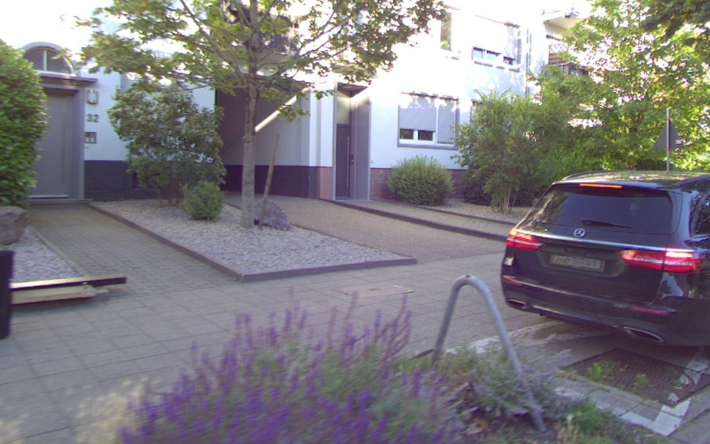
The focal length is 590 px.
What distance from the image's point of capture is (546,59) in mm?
22325

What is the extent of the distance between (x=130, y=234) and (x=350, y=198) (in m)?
8.25

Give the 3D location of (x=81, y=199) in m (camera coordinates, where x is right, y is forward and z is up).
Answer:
(-5.86, 12.84, 0.48)

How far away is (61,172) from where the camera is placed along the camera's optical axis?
42.6ft

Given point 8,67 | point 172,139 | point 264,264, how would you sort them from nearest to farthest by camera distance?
point 264,264 → point 8,67 → point 172,139

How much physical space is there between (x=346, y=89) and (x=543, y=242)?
1382 centimetres

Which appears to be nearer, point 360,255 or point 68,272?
point 68,272

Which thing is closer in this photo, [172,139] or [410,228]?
[410,228]

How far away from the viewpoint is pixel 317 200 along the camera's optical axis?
15.8m

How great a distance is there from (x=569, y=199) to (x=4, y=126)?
8.50 metres

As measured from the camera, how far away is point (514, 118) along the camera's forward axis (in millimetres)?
15040

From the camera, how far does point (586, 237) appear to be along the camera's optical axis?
456 centimetres

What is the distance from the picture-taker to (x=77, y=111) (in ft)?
42.0

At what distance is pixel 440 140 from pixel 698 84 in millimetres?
8085

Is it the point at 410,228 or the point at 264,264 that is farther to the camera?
the point at 410,228

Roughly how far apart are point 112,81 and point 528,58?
1525 centimetres

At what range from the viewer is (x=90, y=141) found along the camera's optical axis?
42.5ft

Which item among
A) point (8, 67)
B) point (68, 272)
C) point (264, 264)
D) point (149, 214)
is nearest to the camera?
point (68, 272)

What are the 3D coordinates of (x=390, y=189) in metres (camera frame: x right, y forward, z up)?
(1.11, 17.92, 0.96)

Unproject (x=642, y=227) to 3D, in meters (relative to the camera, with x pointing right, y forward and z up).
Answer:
(2.14, 4.27, -0.03)

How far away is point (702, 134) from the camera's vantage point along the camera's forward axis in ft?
57.9

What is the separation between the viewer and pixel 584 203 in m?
4.63

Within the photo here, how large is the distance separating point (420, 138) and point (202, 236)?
11.0m
